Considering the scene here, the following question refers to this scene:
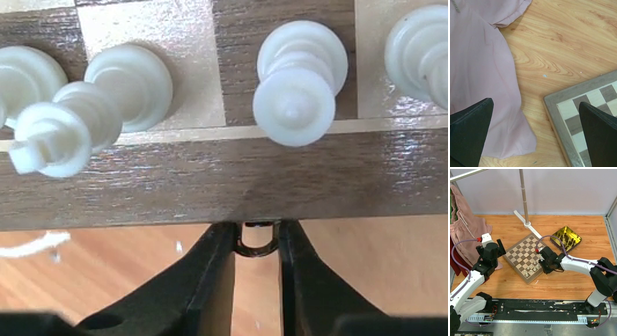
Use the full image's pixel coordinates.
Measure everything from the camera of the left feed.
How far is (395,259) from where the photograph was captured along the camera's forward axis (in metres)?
0.159

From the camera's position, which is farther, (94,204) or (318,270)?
(94,204)

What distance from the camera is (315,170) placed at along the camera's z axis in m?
0.119

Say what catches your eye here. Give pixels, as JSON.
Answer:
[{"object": "small metal ring", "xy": [259, 245]}]

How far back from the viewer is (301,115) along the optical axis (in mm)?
84

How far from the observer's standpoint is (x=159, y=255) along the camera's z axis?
0.575 ft

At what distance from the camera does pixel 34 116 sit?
8.7cm

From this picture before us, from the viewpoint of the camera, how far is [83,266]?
0.599 ft

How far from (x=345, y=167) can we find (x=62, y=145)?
0.209ft

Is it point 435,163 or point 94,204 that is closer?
point 435,163

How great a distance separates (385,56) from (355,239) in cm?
7.2

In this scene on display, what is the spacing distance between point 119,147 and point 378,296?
0.330 ft

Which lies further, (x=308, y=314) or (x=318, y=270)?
(x=318, y=270)

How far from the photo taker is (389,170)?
11.5 cm

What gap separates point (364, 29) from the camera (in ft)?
0.345

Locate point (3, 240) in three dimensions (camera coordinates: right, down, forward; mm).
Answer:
(-77, 26, 185)

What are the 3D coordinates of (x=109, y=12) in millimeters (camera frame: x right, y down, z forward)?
(-25, -35, 115)

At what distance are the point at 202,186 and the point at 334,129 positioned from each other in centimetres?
3.6
